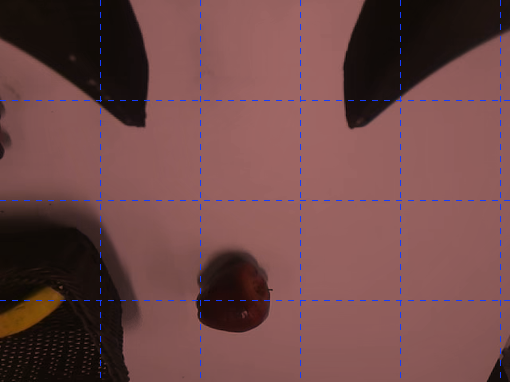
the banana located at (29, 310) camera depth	42.8 cm.
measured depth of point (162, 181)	39.7 cm.
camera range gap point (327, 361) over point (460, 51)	48.4 cm.
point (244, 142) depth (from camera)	37.4 cm.
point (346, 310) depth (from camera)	50.4 cm.
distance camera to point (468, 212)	41.9 cm.
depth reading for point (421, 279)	47.3 cm.
